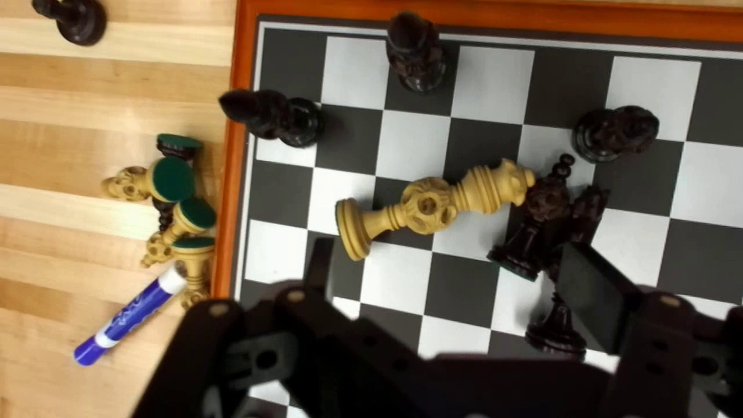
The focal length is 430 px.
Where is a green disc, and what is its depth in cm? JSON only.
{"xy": [174, 183], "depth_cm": 27.3}
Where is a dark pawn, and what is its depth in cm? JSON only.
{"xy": [615, 132], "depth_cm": 18.3}
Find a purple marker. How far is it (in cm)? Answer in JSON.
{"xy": [169, 283], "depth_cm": 29.5}
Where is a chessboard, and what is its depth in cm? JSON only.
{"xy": [530, 79], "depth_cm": 23.2}
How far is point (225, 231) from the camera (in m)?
0.28
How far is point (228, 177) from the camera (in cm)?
28.0
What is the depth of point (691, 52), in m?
0.21
